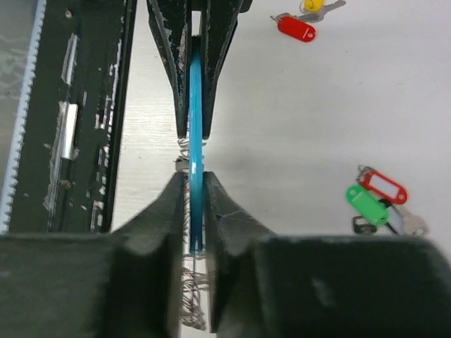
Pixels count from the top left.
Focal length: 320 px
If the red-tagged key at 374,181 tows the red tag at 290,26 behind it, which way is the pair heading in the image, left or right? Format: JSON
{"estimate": "right"}

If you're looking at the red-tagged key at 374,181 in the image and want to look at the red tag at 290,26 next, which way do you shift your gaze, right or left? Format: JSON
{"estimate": "left"}

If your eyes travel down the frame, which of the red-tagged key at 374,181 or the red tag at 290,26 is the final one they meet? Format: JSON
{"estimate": "the red-tagged key"}

